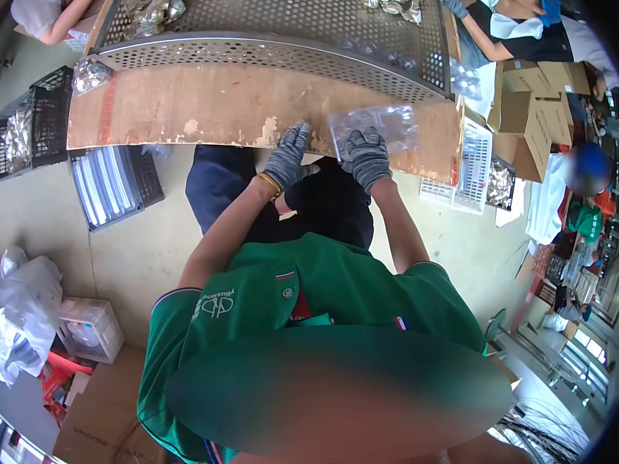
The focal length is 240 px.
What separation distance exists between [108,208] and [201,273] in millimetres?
655

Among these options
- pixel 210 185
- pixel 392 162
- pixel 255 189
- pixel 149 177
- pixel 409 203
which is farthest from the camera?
pixel 409 203

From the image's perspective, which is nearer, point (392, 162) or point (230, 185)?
point (230, 185)

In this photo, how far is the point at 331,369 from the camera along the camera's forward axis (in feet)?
0.600

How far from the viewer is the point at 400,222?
16.40 inches

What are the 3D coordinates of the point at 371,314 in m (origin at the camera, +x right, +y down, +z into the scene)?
(0.060, 0.077, 0.211)

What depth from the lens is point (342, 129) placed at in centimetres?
51.5

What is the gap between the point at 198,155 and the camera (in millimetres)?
478

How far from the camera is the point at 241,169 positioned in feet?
1.670

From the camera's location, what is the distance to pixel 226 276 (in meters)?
0.299

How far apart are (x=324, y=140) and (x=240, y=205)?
263 millimetres

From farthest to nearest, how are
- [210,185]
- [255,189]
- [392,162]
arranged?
[392,162] > [210,185] > [255,189]

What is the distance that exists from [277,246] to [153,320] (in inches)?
8.34

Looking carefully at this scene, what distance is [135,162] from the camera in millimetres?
681

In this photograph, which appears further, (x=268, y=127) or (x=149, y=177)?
(x=149, y=177)

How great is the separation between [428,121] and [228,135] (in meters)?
0.561

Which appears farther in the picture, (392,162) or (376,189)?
(392,162)

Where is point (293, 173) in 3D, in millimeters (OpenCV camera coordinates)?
(-29, -113, 454)

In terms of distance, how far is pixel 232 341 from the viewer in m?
0.206

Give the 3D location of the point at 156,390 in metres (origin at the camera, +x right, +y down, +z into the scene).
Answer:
(-0.140, 0.151, 0.152)

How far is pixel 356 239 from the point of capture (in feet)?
1.746

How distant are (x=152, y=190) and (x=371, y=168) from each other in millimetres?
862

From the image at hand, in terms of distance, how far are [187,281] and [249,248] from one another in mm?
114
